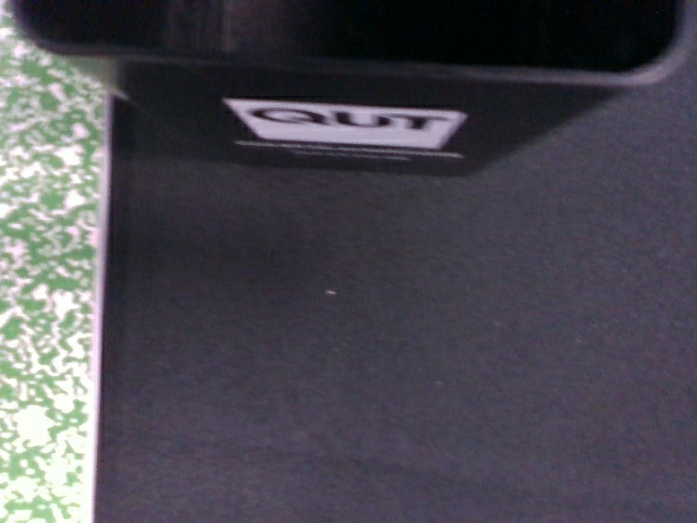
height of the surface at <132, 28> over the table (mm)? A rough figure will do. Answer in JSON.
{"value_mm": 82}
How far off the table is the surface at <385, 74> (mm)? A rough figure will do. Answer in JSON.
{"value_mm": 128}
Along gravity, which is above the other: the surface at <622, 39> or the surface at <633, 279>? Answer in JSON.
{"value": "surface at <622, 39>"}
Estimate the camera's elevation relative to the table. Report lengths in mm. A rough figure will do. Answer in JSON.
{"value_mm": 225}
